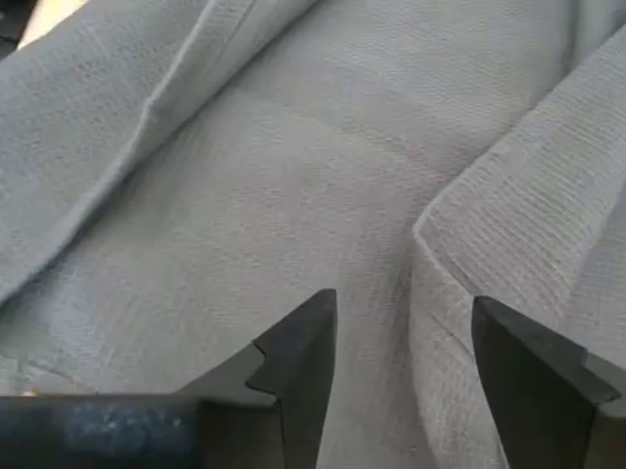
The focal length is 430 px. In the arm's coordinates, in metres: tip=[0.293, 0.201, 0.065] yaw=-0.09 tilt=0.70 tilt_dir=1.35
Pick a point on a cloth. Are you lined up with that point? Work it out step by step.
Cloth: at (404, 189)
Going straight down, the gripper lands at: (386, 328)
Error right in the picture: about 0.008 m
Error up in the picture: about 0.054 m
Picture right, in the arm's axes = (cos(yaw), sin(yaw)) = (cos(-0.09), sin(-0.09)) = (0.996, -0.090)
Picture up, in the arm's axes = (-sin(yaw), cos(yaw)) = (0.090, 0.996)
Move = error right * picture right + error up * picture up = 0.008 * (0.996, -0.090) + 0.054 * (0.090, 0.996) = (0.013, 0.053) m
Goal = tip + move = (0.293, 0.201) + (0.013, 0.053) = (0.306, 0.254) m
Length of the move = sqrt(0.013^2 + 0.053^2) = 0.055 m
Lined up (within 0.02 m)? 0.055 >= 0.02, so no
